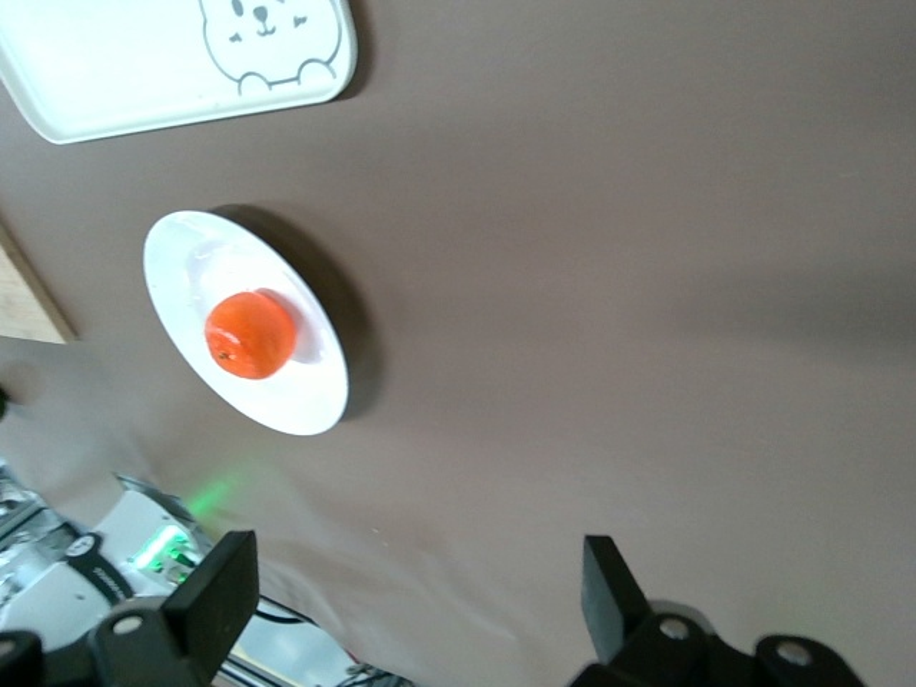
Query: Could the gripper sweep through the whole left half of the photo and hit the orange seen at (249, 335)?
A. yes
B. no
Result: A.
Query: If the image were rotated by two quarter turns, would the plate seen at (308, 397) sit on the left or right?
A. left
B. right
Result: B.
